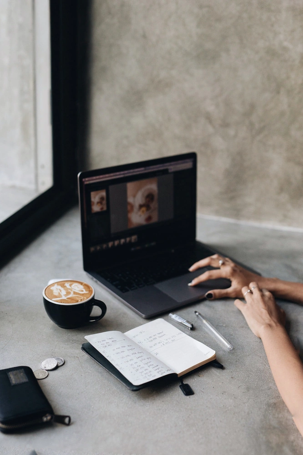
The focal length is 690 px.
sensor-to-silver pen near (214, 331) distance (centimetres)	122.2
the laptop width (real) (centimetres)	31.5
true width of the black mug (centimetres)	8.7
object length the notebook page near (171, 346) (centimetres)	13.8
which farther the laptop or the open notebook	laptop
